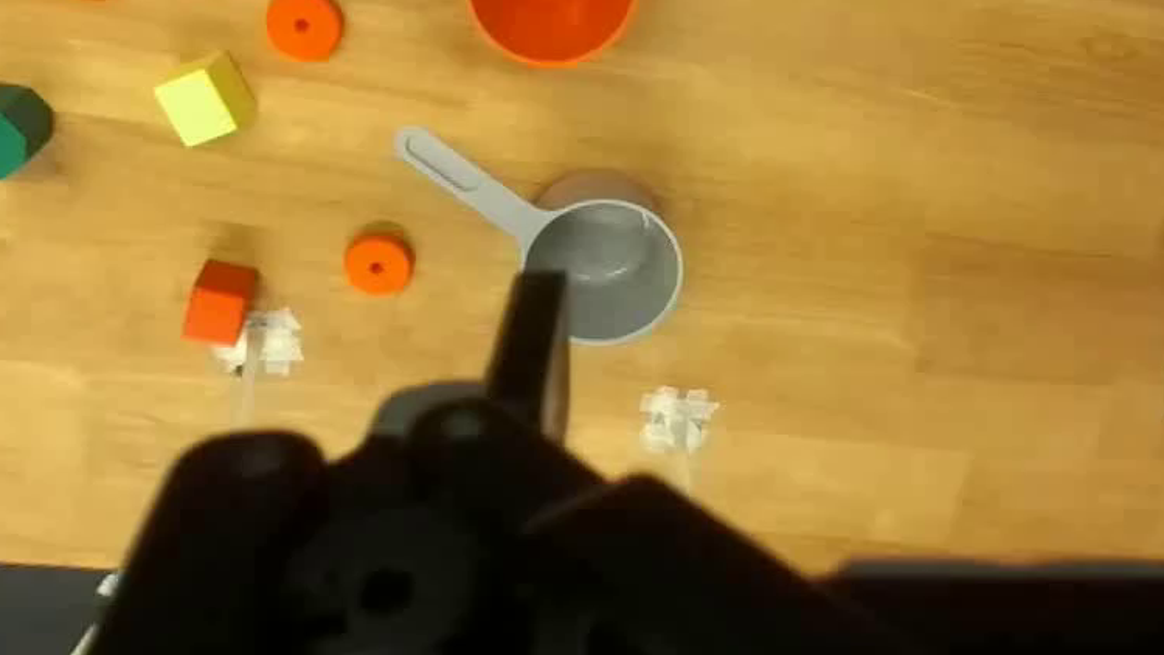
Question: Pulling a string tight with the green block at [0, 129] as the anchor and the yellow cube at [207, 98] as the far end, which way does it stretch in the image, left or right?
Answer: right

Question: Consider two statements: the green block at [0, 129] is to the right of the yellow cube at [207, 98], and the green block at [0, 129] is to the left of the yellow cube at [207, 98]. Which statement fails, the second claim or the first claim?
Answer: the first claim

